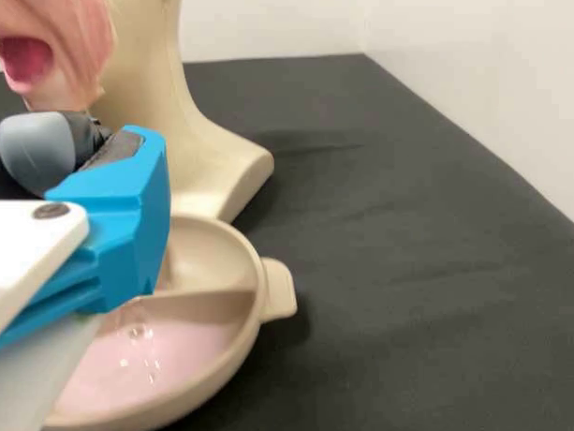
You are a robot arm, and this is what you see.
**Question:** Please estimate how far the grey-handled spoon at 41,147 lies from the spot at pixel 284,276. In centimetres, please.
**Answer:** 20.7

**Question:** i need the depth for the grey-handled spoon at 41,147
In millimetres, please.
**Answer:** 88

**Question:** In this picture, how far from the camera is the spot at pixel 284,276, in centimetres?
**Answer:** 28.1

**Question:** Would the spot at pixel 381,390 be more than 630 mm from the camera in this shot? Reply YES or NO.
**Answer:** NO

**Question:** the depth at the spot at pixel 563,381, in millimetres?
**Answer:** 258

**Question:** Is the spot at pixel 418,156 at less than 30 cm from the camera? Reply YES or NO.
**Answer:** NO

